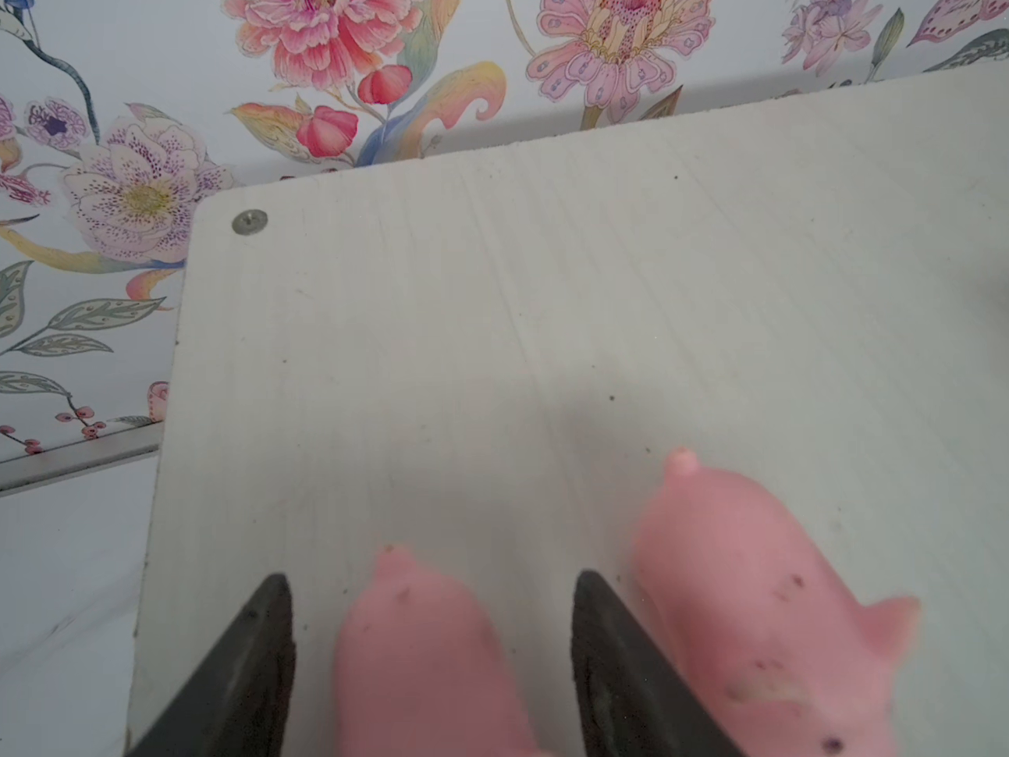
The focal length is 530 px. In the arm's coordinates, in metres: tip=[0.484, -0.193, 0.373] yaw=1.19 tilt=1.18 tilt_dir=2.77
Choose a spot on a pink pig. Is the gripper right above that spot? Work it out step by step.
Pink pig: pixel (421, 677)
Spot straight below the gripper: (429, 607)
Error right in the picture: about -0.001 m
Error up in the picture: about -0.011 m
Picture right, in the arm's axes = (cos(yaw), sin(yaw)) = (cos(1.19), sin(1.19)) = (0.372, 0.928)
Picture up, in the arm's axes = (-sin(yaw), cos(yaw)) = (-0.928, 0.372)
Move = error right * picture right + error up * picture up = -0.001 * (0.372, 0.928) + (-0.011) * (-0.928, 0.372) = (0.010, -0.005) m
New position = tip + move = (0.484, -0.193) + (0.010, -0.005) = (0.494, -0.198) m
Length of the move = sqrt(0.010^2 + (-0.005)^2) = 0.011 m
Lined up (within 0.02 m)? 0.011 < 0.02, so yes
